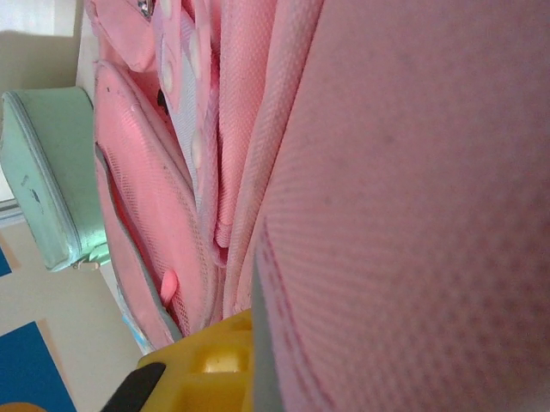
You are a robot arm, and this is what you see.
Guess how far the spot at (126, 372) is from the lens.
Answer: 66.7 centimetres
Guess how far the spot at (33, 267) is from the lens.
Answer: 66.7 centimetres
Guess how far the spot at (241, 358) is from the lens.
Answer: 7.2 centimetres
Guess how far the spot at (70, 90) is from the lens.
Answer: 44.6 centimetres
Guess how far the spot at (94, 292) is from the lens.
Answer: 70.1 centimetres
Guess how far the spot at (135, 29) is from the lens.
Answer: 19.3 centimetres
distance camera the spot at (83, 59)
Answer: 42.9 centimetres
